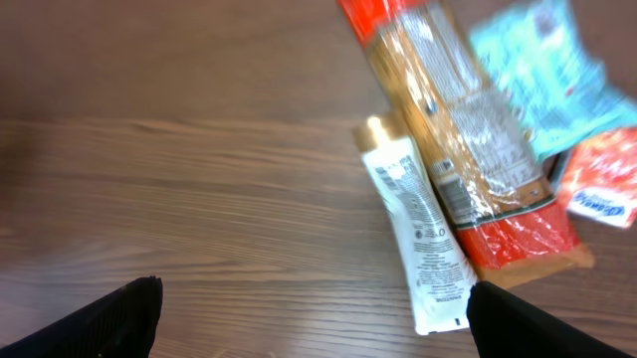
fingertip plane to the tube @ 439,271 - 14.5 centimetres
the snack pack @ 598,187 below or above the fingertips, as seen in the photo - above
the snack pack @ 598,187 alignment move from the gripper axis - 21.9 centimetres to the right; 3.9 centimetres down
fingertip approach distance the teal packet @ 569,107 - 18.2 centimetres
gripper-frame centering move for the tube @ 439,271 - 10.5 centimetres to the right; 11.6 centimetres down
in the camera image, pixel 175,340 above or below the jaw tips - below
